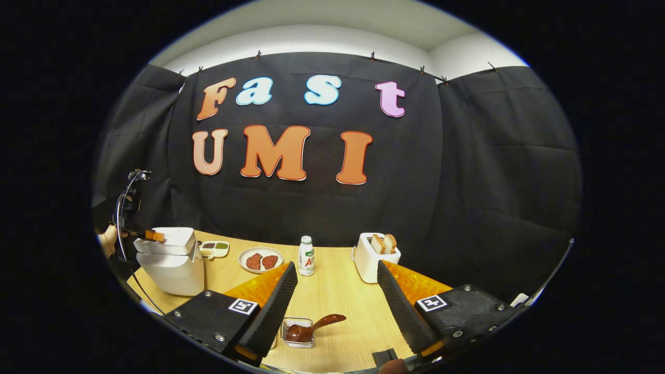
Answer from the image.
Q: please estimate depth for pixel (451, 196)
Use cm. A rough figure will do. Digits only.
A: 74
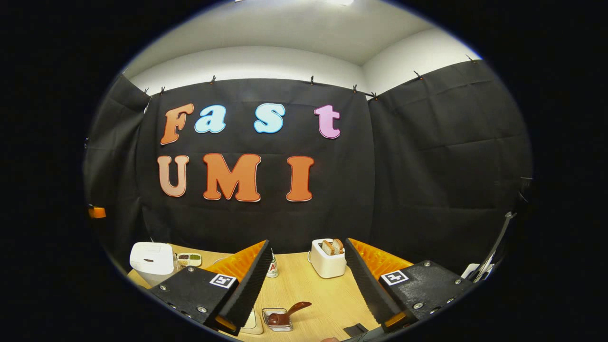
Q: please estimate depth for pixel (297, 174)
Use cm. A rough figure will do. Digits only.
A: 89
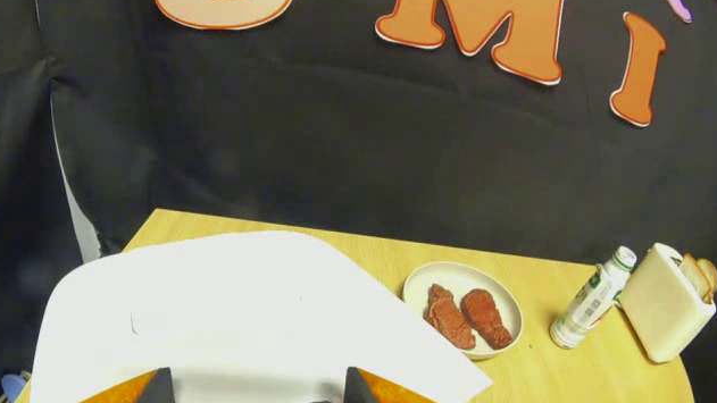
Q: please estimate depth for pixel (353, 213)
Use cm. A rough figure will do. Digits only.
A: 71
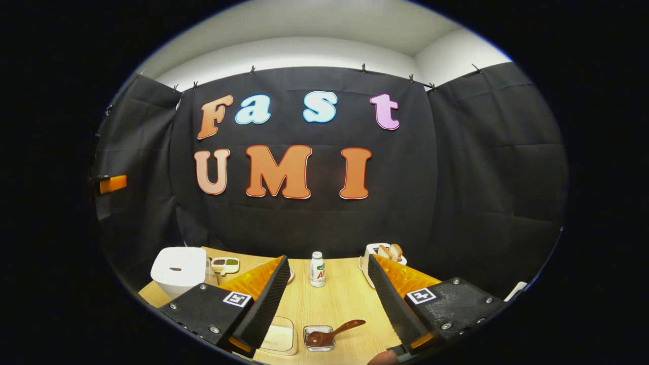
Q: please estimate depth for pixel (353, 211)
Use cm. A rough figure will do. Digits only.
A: 85
